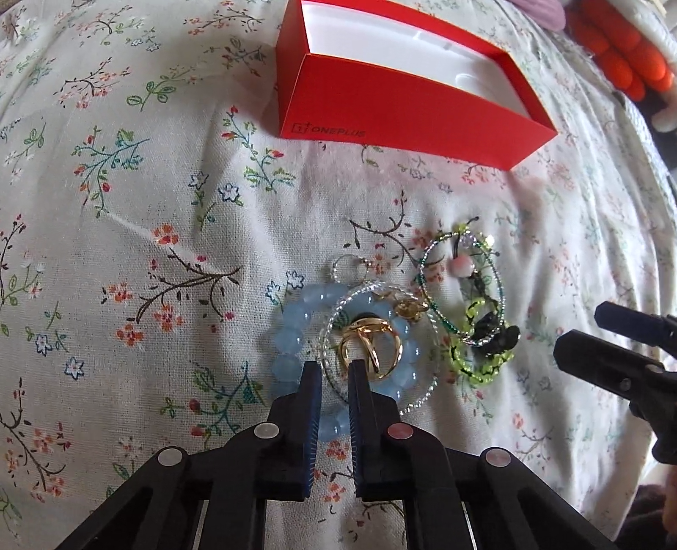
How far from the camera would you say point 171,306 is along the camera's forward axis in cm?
11.2

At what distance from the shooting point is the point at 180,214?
120 millimetres

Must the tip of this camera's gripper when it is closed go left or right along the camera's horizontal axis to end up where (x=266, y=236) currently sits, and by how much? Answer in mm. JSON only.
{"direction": "left", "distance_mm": 32}

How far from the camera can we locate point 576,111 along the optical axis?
0.299 metres

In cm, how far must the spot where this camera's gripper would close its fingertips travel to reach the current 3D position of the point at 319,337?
1.5

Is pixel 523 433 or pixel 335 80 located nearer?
pixel 335 80

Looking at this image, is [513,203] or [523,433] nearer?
[523,433]

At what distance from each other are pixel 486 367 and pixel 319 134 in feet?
0.512

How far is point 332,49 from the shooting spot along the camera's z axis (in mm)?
137

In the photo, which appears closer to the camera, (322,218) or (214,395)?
(214,395)

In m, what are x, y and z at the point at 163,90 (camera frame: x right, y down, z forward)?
(-0.098, -0.109, 0.129)

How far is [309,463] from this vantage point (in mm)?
69

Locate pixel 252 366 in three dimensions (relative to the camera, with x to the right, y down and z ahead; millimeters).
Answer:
(-34, 32, 117)

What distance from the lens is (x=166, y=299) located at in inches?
4.40

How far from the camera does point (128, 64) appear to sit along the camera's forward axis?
0.126 m

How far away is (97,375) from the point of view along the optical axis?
0.094m

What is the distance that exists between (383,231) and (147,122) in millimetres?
138

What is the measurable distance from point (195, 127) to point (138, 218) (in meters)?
0.055

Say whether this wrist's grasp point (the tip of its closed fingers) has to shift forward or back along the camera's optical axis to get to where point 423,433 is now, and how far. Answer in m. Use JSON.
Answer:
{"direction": "back", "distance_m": 0.056}

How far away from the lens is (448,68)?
0.169m

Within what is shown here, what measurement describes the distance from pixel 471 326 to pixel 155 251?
6.16 inches

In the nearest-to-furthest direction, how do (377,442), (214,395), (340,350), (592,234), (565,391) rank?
(377,442), (214,395), (340,350), (565,391), (592,234)

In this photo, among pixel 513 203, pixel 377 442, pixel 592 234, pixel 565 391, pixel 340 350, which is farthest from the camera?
pixel 592 234

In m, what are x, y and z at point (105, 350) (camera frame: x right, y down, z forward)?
(-0.094, 0.027, 0.098)

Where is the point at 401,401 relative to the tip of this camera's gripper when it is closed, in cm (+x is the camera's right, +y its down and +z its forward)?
(2.9, 1.9, 0.5)

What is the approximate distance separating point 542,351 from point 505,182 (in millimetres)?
127

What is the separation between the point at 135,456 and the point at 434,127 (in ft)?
0.720
